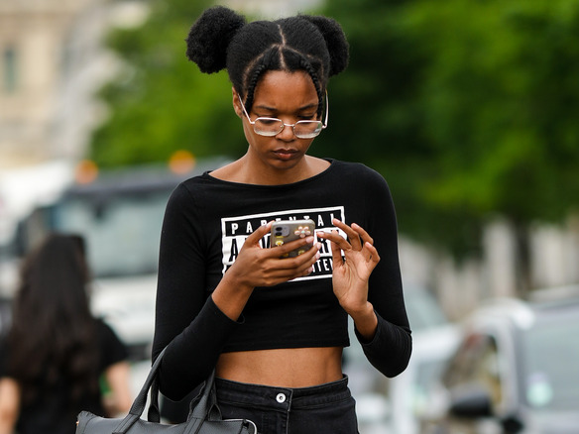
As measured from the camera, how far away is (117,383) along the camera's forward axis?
10426 mm

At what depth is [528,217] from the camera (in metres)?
44.1

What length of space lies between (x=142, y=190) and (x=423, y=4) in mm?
17948

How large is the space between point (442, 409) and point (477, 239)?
45407mm

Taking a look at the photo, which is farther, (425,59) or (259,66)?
(425,59)

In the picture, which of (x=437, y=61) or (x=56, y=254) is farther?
(x=437, y=61)

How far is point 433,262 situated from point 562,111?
40988mm

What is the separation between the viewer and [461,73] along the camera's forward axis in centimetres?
4114

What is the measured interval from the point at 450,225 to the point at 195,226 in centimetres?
5190

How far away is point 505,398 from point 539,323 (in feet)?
2.52

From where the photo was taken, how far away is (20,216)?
1311 inches

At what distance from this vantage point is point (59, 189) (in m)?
27.3

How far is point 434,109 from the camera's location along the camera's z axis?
143ft

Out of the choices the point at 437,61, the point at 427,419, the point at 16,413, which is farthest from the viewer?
the point at 437,61

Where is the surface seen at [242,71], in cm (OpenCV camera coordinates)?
(-11, -34, 630)

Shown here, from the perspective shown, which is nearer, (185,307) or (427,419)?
(185,307)

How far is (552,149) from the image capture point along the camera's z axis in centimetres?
3531

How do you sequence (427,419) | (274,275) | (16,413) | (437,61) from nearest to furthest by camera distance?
(274,275)
(16,413)
(427,419)
(437,61)

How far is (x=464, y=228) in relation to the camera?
58785 mm

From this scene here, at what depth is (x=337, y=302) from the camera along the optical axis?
628cm

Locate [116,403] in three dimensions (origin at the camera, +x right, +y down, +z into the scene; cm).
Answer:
(-67, 73, 1047)

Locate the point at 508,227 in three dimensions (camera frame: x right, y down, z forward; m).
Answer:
(4.37, 0.21, 53.61)

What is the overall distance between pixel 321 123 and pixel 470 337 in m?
9.34
